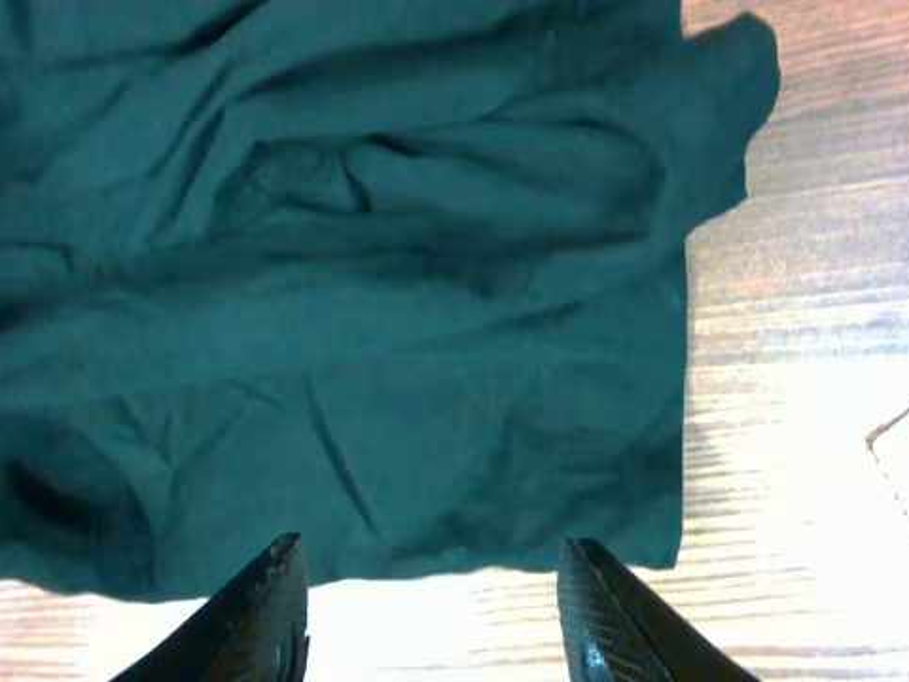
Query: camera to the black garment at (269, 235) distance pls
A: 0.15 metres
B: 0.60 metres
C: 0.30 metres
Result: C
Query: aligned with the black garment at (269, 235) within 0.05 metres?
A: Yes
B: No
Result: B
